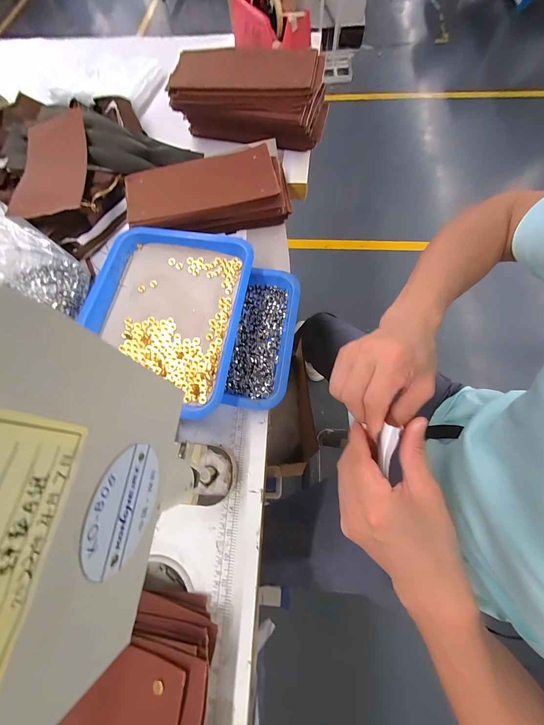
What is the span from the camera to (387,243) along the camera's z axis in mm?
1283

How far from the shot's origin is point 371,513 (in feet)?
0.67

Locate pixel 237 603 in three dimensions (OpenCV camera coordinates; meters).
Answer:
(-0.040, 0.283, 0.319)

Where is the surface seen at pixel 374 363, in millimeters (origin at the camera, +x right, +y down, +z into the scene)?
(90, 1, 239)

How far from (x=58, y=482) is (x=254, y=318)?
36.3cm

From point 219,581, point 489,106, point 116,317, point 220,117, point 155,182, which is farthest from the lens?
point 489,106

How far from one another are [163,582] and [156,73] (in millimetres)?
944

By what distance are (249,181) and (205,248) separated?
14.1cm

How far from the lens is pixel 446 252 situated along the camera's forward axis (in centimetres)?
31.2

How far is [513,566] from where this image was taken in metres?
0.24

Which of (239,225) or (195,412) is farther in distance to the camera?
(239,225)

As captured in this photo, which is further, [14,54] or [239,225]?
[14,54]

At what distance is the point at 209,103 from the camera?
18.79 inches

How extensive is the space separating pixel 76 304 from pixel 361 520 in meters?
0.48

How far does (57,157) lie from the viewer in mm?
471

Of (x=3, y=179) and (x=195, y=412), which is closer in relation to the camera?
(x=195, y=412)

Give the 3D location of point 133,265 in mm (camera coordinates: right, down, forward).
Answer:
(-222, -155, 437)

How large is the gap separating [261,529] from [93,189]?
0.59 m

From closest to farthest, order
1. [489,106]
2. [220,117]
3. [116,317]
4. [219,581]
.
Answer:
1. [219,581]
2. [116,317]
3. [220,117]
4. [489,106]

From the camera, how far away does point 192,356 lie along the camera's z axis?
0.39 meters

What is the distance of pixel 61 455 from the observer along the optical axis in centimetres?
8.4

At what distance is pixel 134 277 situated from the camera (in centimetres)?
43.2

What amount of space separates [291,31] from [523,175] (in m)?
2.16
